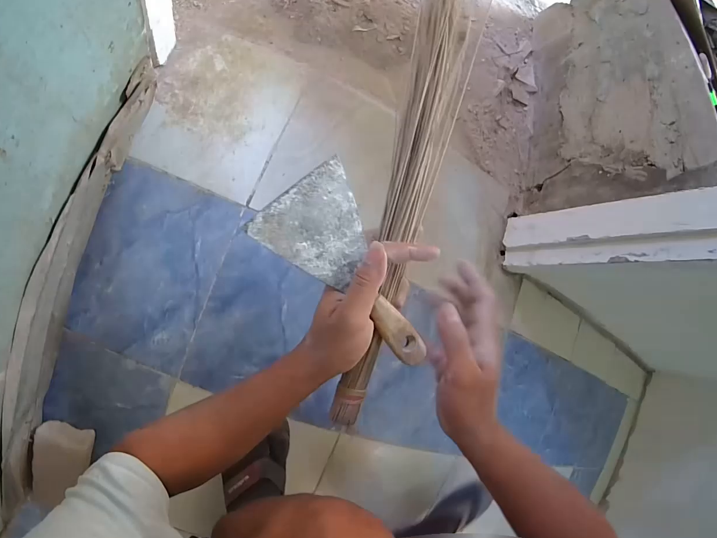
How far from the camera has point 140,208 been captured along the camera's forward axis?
47.8 centimetres

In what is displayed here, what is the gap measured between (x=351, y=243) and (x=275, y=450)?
0.41 m

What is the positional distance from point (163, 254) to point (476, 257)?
587 mm

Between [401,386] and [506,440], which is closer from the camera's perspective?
[506,440]

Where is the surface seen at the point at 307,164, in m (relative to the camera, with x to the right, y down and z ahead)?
(-0.084, -0.176, 0.581)

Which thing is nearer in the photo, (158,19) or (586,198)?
(158,19)

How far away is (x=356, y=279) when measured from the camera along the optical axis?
289 mm

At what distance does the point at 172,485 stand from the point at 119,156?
1.510ft

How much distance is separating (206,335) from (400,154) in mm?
398

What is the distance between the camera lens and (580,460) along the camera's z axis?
89.9cm

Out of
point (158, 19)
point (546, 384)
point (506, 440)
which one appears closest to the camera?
point (506, 440)

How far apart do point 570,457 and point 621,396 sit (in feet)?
1.12

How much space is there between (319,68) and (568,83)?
62.4cm

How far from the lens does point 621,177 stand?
1.707 ft

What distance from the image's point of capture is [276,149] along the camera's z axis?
565 mm

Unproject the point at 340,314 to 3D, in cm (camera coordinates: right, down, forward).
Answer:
(-1.4, 3.7, 28.4)

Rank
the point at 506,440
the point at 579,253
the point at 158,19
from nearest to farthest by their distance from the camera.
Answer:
the point at 506,440
the point at 158,19
the point at 579,253

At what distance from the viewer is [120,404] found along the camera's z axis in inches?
17.67

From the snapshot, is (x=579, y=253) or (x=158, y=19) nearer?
(x=158, y=19)

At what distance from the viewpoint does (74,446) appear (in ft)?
1.15

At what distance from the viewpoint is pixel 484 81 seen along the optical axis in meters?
0.73

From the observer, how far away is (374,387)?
0.62m

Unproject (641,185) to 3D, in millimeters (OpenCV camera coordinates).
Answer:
(508, -147, 470)
